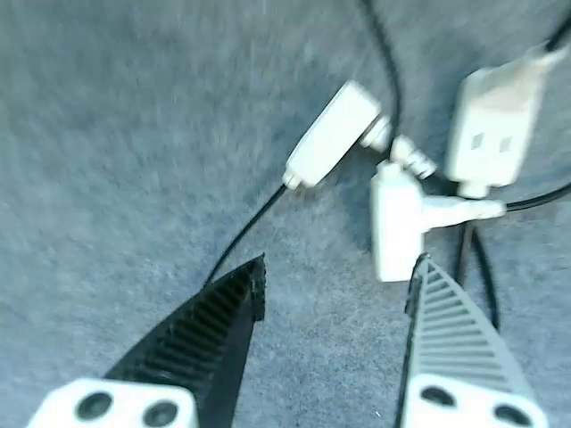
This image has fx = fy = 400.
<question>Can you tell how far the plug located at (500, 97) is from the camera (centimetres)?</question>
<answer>17.7 centimetres</answer>
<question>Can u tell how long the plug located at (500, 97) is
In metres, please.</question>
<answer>0.065 metres</answer>
